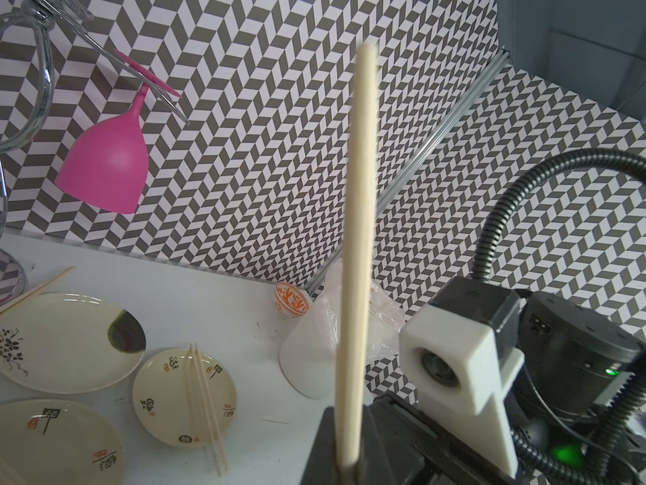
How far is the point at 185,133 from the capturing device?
0.494 metres

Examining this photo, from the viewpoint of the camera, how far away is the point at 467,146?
0.798 metres

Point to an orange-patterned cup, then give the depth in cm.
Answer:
(292,302), 74.6 cm

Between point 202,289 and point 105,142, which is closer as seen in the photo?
point 105,142

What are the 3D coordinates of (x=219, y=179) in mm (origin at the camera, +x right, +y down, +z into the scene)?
(-211, -117, 575)

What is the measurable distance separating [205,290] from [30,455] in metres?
0.355

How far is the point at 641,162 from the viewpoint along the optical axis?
0.422 feet

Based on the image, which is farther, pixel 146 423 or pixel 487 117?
pixel 487 117

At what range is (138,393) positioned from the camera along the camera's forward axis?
0.368 meters

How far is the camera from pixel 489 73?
2.623 ft

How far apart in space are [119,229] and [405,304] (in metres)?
0.714

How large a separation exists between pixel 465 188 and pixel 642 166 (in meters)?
0.706

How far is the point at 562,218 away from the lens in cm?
63.8

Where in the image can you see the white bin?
(305,361)

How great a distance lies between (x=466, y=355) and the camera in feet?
0.297

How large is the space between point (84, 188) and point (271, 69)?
344 mm

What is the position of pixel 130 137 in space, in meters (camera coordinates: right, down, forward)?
(-0.239, -0.121, 0.357)

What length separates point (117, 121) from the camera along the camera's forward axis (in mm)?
354

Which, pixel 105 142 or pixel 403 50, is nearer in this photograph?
pixel 105 142
